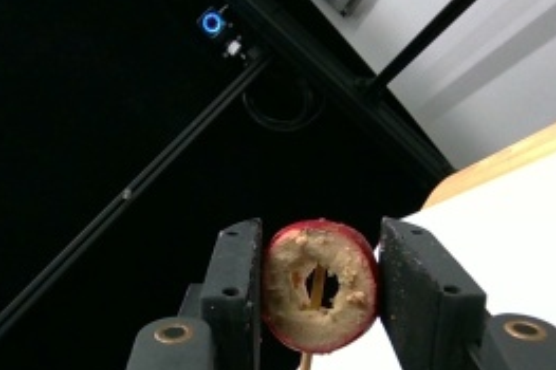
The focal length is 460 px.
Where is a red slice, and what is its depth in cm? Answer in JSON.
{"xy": [311, 244], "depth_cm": 8.8}
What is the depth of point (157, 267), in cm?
127.5
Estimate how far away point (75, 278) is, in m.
1.18
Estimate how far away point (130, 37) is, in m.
1.35
